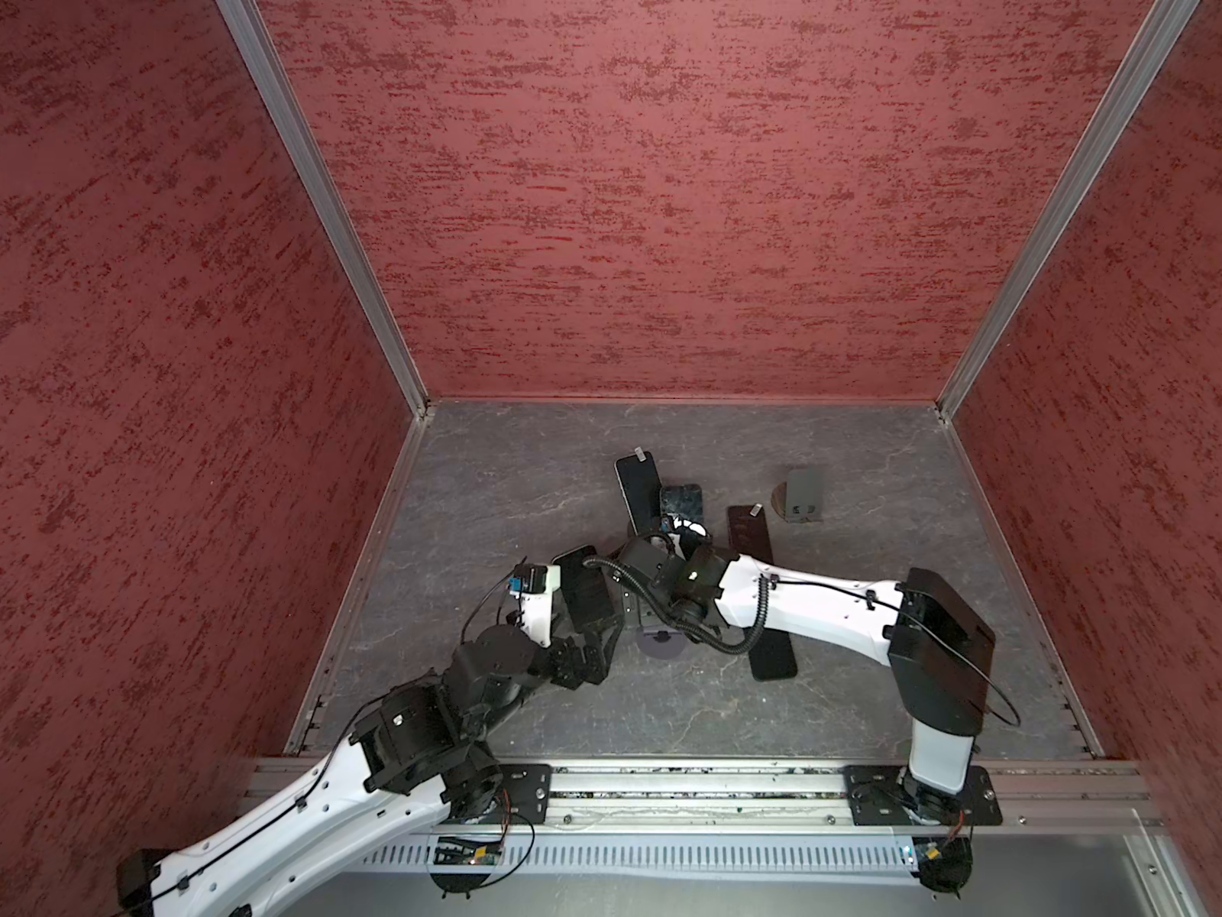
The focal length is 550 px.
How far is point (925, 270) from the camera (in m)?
1.015
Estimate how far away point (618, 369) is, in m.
1.197
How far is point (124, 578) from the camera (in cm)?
58.2
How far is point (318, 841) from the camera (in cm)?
50.5
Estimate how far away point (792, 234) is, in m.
0.952
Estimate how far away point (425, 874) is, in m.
0.707
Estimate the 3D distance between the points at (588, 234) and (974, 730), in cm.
87.4
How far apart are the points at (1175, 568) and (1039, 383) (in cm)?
38.3
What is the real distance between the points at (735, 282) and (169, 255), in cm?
80.8
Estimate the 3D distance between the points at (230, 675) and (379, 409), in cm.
54.3
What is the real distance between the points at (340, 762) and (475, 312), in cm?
81.2
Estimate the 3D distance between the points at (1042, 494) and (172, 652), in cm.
129.2
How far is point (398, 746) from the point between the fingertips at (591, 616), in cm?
27.3
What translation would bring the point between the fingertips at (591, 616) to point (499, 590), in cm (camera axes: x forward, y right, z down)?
22.4, -18.6, 2.0
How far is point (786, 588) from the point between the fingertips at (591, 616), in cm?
29.4
